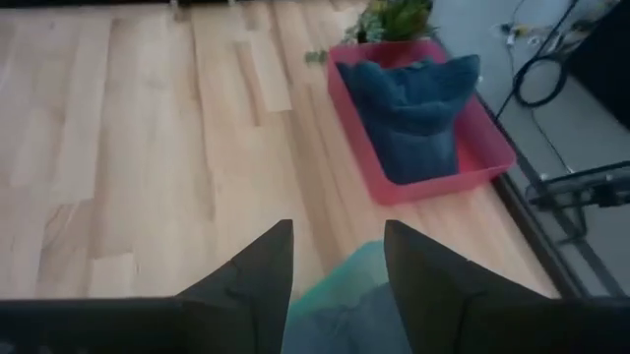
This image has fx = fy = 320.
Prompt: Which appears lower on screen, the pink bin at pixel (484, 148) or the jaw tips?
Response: the jaw tips

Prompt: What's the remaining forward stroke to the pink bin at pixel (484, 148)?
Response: 35.2 centimeters

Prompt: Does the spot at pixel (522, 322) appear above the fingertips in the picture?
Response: no

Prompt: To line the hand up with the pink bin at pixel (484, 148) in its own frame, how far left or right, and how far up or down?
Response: right 23.7 centimeters, down 6.6 centimeters

